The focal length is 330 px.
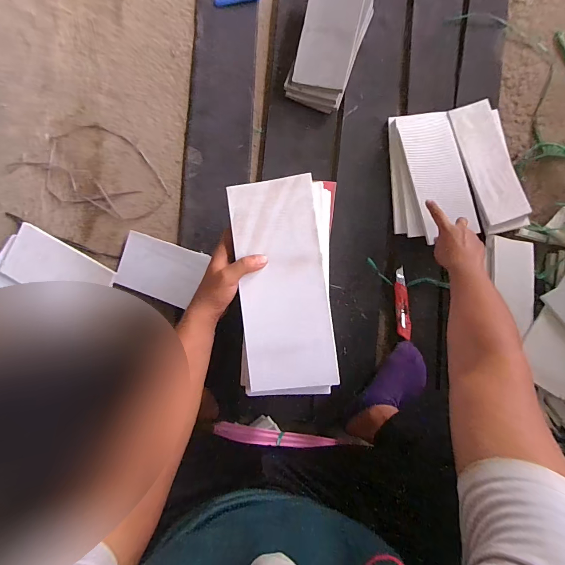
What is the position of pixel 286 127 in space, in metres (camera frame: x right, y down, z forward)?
(0.009, -0.382, 0.814)

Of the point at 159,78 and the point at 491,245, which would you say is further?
the point at 159,78

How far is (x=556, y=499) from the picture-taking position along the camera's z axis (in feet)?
0.837

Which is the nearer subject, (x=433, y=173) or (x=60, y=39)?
(x=433, y=173)

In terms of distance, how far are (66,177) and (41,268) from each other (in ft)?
0.798

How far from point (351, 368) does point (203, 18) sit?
3.098 feet

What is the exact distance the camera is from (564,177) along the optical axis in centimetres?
75.4

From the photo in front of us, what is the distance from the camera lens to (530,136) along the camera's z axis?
0.780 metres

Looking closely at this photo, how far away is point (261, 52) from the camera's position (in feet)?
2.770

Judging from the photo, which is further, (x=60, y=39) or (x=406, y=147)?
(x=60, y=39)

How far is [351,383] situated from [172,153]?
719 millimetres

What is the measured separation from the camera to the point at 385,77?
0.812 meters

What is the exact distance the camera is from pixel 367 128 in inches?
31.92

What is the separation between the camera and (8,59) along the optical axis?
0.862m

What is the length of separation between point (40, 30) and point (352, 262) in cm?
101.1

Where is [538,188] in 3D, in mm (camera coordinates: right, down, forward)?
(607, -223, 783)

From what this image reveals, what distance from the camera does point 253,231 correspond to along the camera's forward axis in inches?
18.28

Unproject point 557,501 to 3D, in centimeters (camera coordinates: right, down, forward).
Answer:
(21.2, 16.9, 25.4)

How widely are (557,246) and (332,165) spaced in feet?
1.732

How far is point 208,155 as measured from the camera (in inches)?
32.27

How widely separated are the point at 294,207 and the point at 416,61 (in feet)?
2.059
